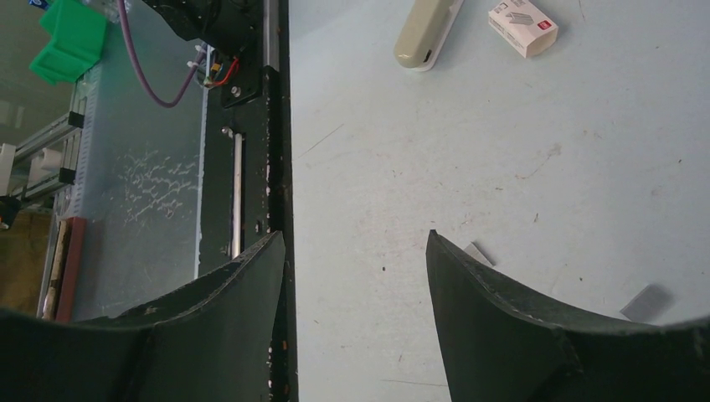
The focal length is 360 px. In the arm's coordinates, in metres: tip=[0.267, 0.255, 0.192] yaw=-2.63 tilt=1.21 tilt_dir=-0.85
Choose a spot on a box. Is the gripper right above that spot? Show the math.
Box: pixel (523, 25)
Going straight down, the gripper lands at: (460, 271)
Offset right in the image: about 0.073 m
Offset up in the image: about 0.196 m
Image right, in the arm's axes = (cos(yaw), sin(yaw)) = (cos(-2.63), sin(-2.63)) = (-0.872, -0.490)
Image up, in the arm's axes = (-sin(yaw), cos(yaw)) = (0.490, -0.872)
Move = offset right * image right + offset up * image up = 0.073 * (-0.872, -0.490) + 0.196 * (0.490, -0.872) = (0.032, -0.207) m
Target = tip + move = (0.267, 0.255) + (0.032, -0.207) = (0.299, 0.048) m
Length of the move = sqrt(0.032^2 + (-0.207)^2) = 0.209 m
Lined up (within 0.02 m)? 0.209 >= 0.02, so no
